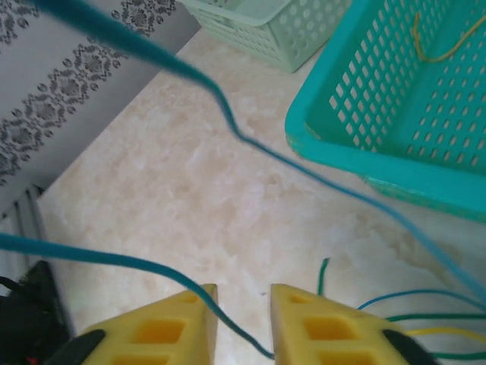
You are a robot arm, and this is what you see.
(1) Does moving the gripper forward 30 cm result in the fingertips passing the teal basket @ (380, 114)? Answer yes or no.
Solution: yes
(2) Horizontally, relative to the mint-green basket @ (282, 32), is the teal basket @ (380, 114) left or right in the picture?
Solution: right
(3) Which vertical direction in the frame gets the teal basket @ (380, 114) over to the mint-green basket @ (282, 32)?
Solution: up
